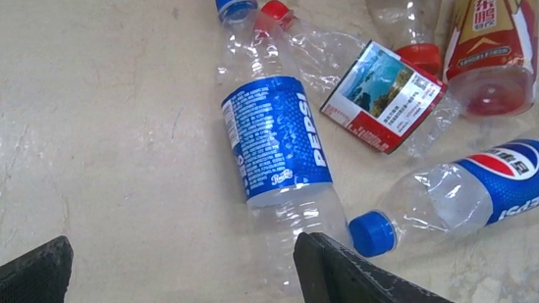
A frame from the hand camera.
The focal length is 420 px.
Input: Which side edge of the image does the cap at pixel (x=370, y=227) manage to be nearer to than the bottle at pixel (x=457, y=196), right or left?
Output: left
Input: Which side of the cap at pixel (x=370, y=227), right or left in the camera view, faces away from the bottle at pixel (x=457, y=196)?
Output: left
